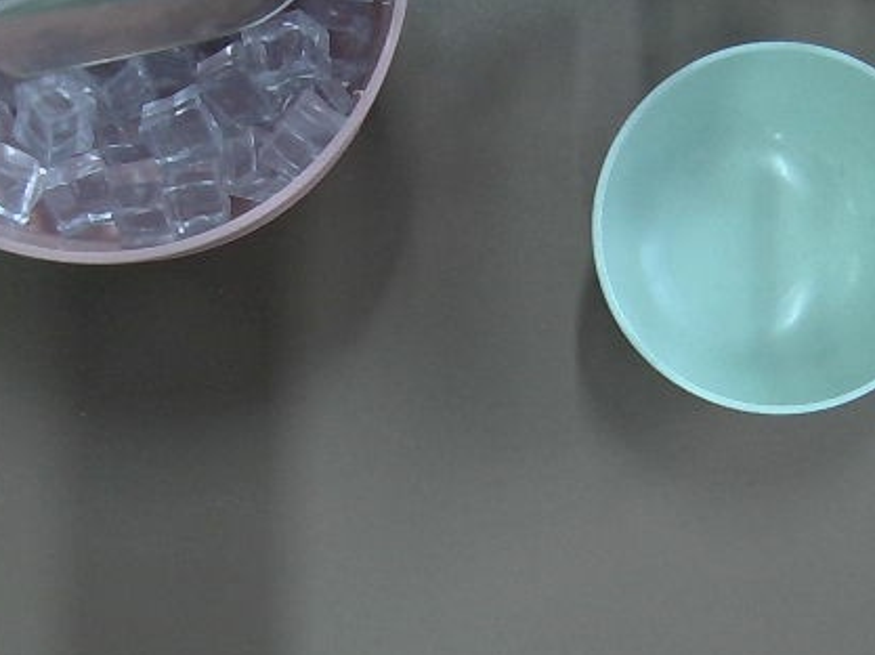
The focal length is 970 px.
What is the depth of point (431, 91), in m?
0.407
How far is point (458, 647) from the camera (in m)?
0.405
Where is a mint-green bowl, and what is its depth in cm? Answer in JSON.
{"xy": [779, 200], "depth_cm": 40.3}
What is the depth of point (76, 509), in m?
0.402
